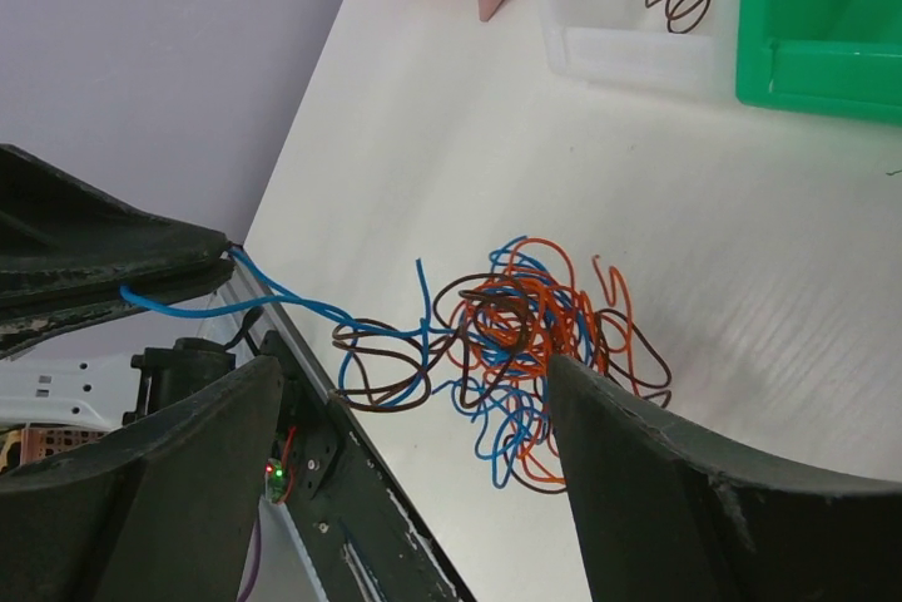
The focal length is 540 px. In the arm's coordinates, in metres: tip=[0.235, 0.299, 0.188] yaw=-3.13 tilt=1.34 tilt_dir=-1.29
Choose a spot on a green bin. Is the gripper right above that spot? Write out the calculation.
Green bin: pixel (841, 57)
Going straight down, the gripper lands at: (687, 417)
Gap right in the image ≈ 0.097 m
Gap up in the image ≈ 0.122 m
Image right, in the arm's axes = (cos(yaw), sin(yaw)) = (cos(-3.13), sin(-3.13)) = (-1.000, -0.012)
Image up, in the arm's axes = (-sin(yaw), cos(yaw)) = (0.012, -1.000)
Move = gap right · image right + gap up · image up = 0.097 · (-1.000, -0.012) + 0.122 · (0.012, -1.000) = (-0.096, -0.123) m
Target = tip + move = (0.235, 0.299) + (-0.096, -0.123) = (0.139, 0.176) m
Distance to move = √((-0.096)² + (-0.123)²) = 0.156 m
Lined up (within 0.02 m)? 0.156 ≥ 0.02, so no
